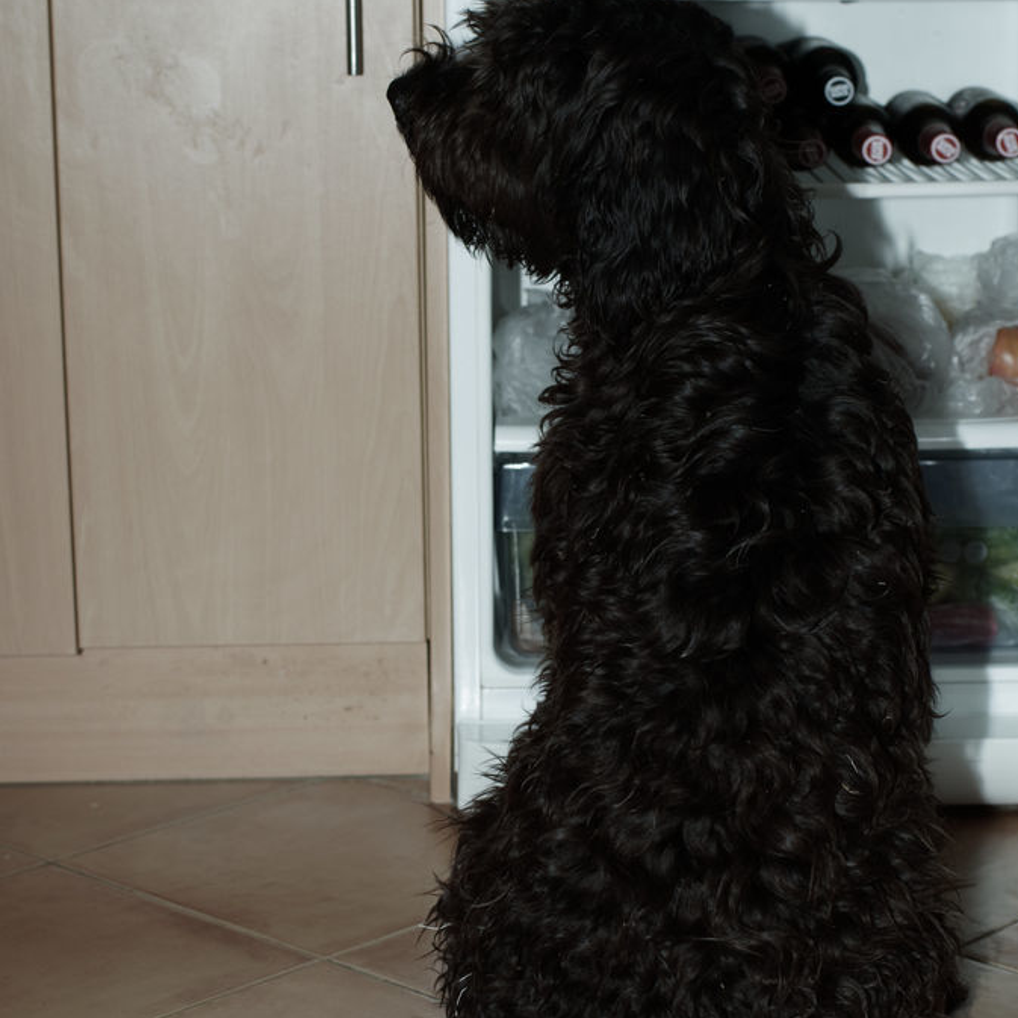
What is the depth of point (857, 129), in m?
2.818
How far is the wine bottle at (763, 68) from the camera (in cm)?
282.0
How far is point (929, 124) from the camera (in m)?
2.879
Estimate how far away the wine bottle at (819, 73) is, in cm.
288.9
